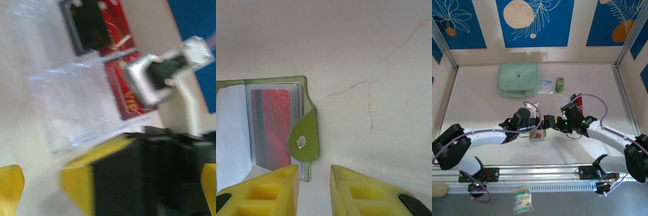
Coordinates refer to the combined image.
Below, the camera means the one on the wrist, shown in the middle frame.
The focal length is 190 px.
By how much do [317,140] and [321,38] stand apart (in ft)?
0.291

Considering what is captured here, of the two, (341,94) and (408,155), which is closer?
(408,155)

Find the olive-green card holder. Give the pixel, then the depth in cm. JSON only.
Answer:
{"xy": [256, 130], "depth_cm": 21.4}

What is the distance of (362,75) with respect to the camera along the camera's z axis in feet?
0.473

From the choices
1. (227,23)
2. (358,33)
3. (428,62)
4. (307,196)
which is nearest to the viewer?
(428,62)

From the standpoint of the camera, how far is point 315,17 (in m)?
0.158

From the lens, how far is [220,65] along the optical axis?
24.6 cm

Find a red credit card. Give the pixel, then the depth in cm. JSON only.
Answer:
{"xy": [271, 128], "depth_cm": 19.9}

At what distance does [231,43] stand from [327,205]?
8.60 inches

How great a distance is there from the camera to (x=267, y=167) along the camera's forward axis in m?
0.215

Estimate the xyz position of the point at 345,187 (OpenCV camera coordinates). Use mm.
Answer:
(8, 30, 70)

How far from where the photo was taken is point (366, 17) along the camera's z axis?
136 mm

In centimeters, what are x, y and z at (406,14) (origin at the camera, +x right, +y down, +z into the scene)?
(5.3, -6.0, 12.2)

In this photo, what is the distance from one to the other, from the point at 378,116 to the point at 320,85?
0.182 feet

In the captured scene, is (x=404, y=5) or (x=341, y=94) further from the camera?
(x=341, y=94)

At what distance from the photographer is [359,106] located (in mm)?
149

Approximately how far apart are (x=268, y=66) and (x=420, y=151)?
0.159 metres

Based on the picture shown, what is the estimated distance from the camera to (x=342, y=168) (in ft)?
0.287

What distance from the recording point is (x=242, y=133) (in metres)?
0.216
